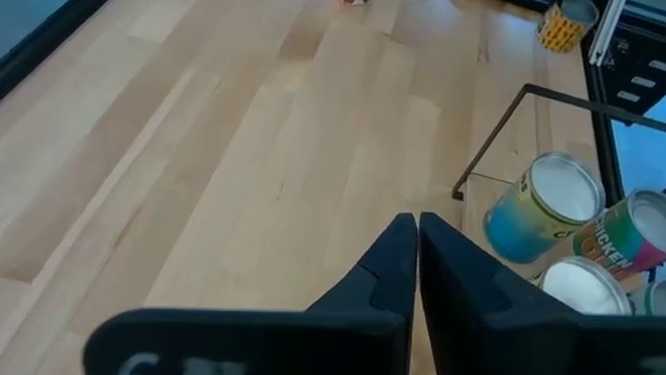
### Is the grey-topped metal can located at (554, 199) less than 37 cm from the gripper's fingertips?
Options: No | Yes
Yes

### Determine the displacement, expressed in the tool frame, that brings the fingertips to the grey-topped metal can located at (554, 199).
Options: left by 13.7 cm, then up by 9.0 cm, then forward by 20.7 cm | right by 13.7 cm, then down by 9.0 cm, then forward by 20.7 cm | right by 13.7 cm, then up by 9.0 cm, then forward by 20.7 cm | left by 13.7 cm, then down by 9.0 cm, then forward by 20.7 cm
right by 13.7 cm, then down by 9.0 cm, then forward by 20.7 cm

